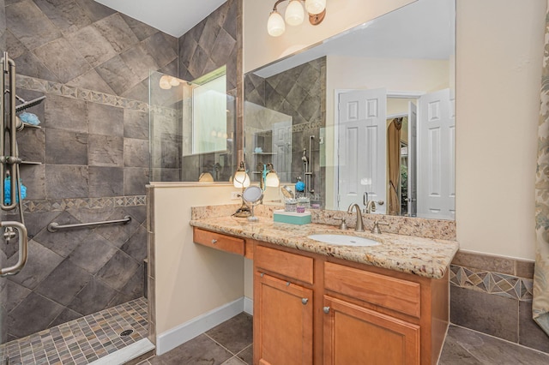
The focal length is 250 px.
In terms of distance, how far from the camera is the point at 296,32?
1.90m

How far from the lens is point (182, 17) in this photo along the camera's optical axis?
256 centimetres

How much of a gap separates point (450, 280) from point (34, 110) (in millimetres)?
3085

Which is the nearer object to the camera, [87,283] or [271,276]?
[271,276]

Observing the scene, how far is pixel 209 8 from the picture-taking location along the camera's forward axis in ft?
8.06

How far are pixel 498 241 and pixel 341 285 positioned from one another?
76 cm

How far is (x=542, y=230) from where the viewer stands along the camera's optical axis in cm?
99

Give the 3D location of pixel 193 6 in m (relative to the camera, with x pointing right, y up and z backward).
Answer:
(-0.78, 1.70, -2.41)

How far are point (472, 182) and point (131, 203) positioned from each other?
2.76 meters

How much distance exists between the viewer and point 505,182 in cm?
112

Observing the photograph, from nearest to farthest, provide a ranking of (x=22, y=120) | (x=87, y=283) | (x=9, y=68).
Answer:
(x=9, y=68)
(x=22, y=120)
(x=87, y=283)

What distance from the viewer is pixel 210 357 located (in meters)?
1.67

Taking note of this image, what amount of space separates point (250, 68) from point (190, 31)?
3.64 ft

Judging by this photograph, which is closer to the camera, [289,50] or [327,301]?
[327,301]

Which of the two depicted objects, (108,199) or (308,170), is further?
(108,199)

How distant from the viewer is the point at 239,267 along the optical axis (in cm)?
226

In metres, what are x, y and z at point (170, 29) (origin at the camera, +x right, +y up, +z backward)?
(-1.15, 1.70, -2.76)

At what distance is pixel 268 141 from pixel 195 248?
106 cm

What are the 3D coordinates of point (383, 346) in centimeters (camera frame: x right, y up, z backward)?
(42, -64, -97)

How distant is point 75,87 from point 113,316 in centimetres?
206

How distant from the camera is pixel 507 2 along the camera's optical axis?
1109 millimetres

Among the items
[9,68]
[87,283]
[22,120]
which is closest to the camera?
[9,68]

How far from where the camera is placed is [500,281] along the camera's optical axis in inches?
43.9
